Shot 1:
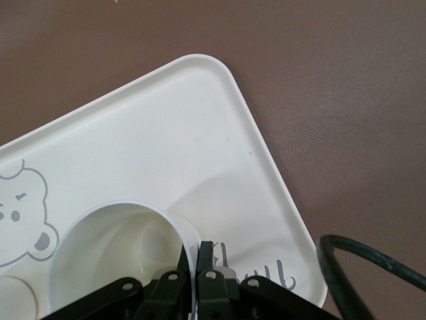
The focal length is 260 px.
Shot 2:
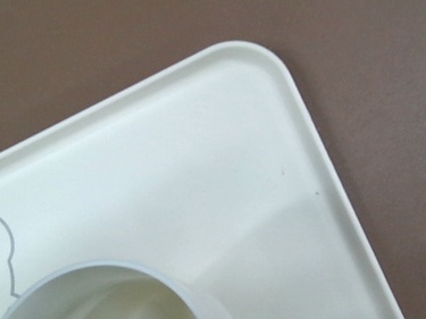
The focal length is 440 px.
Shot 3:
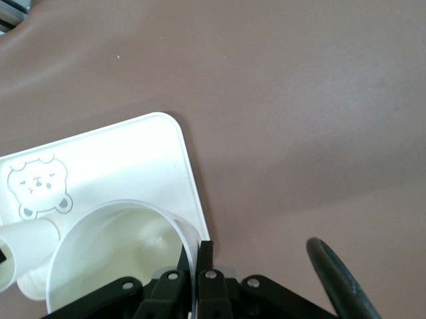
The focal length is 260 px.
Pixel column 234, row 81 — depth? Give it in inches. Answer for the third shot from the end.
8.1 in

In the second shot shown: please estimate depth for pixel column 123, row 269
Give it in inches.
6.4 in

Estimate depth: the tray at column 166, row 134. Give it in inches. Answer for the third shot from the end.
8.6 in

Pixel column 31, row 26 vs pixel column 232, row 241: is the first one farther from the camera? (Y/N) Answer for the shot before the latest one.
Y

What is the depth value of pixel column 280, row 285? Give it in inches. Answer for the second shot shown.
9.0 in

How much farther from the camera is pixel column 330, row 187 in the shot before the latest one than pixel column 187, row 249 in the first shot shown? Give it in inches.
3.7 in

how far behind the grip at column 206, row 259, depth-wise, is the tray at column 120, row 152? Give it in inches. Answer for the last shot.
8.8 in

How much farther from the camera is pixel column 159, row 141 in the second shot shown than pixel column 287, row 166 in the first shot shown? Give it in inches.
1.9 in

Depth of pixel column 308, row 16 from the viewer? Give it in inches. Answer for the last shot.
12.2 in

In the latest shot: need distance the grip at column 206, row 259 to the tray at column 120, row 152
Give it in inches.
10.4 in

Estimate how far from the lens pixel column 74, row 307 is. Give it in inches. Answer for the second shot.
6.5 in

